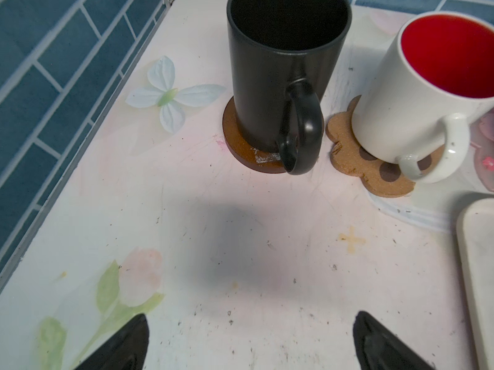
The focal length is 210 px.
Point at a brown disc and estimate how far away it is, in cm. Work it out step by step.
Position in the image: (240, 149)
Edge pixels: (223, 114), (270, 173)
Size in pixels = √((270 - 223)² + (173 - 114)²) = 75 px
True size ≈ 8.0 cm
Distance from the camera = focal length · true size / size in pixels = 210 · 8.0 / 75 = 22.4 cm
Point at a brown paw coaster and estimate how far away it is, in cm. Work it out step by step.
Position in the image: (375, 178)
Edge pixels: (336, 114), (388, 197)
Size in pixels = √((388 - 336)² + (197 - 114)²) = 98 px
True size ≈ 9.8 cm
Distance from the camera = focal length · true size / size in pixels = 210 · 9.8 / 98 = 21.0 cm
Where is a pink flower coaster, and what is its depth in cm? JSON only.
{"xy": [488, 171], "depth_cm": 21.5}
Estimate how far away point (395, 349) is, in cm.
6.8
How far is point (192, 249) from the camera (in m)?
0.189
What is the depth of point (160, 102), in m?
0.246
